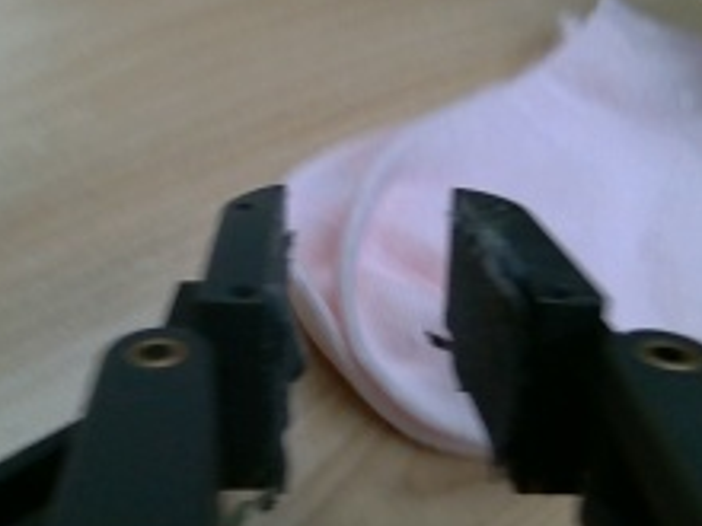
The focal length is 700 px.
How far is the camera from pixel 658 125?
0.190m

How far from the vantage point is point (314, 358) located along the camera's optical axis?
0.354 ft

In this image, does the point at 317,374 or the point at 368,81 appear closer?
the point at 317,374

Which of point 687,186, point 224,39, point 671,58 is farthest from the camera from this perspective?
point 671,58

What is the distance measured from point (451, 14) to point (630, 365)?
0.148 m

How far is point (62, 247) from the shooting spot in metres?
0.113

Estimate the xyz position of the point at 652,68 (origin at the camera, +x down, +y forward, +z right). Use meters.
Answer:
(-0.054, 0.196, 0.083)

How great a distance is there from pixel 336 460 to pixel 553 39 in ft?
0.483

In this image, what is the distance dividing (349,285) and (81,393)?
44mm

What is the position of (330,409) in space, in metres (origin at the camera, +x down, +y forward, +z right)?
(0.023, 0.109, -0.003)

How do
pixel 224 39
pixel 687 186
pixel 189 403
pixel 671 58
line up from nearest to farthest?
pixel 189 403, pixel 224 39, pixel 687 186, pixel 671 58

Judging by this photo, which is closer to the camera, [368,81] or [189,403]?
[189,403]

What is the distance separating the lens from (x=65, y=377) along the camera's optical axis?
0.337 feet

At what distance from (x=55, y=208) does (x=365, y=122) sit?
0.071 m

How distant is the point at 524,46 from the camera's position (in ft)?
0.646

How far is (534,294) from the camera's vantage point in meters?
0.073

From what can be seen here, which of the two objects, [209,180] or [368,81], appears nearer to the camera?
[209,180]

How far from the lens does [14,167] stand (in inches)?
4.62

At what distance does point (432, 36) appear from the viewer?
0.602 feet

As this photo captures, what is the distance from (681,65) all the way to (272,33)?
0.119 meters

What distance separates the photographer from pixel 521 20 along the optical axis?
20.4cm

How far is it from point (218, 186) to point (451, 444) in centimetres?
6.3

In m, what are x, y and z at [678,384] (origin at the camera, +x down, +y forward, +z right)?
(0.011, 0.065, 0.029)
